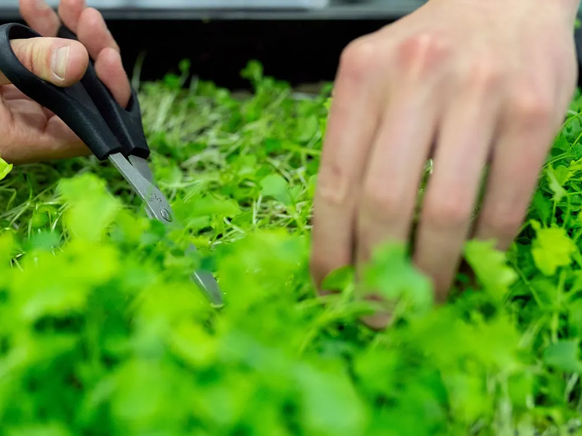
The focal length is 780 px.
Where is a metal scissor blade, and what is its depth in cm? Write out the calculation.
Location: (162, 214)
Endpoints: (119, 154), (222, 305)
Size in the image = √((222 − 119)² + (305 − 154)²) = 183 px
Actual size ≈ 7.4 cm
Depth = focal length × actual size / size in the image = 780 × 7.4 / 183 = 31.5 cm
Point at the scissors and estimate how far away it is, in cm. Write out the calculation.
Location: (96, 127)
Endpoints: (6, 26), (222, 304)
Size in the image = √((222 − 6)² + (304 − 26)²) = 352 px
Actual size ≈ 14.3 cm
Depth = focal length × actual size / size in the image = 780 × 14.3 / 352 = 31.7 cm
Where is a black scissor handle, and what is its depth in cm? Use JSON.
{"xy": [54, 94], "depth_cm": 31.2}
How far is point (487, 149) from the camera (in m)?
0.24
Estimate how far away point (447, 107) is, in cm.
23.7
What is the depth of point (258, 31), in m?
0.43
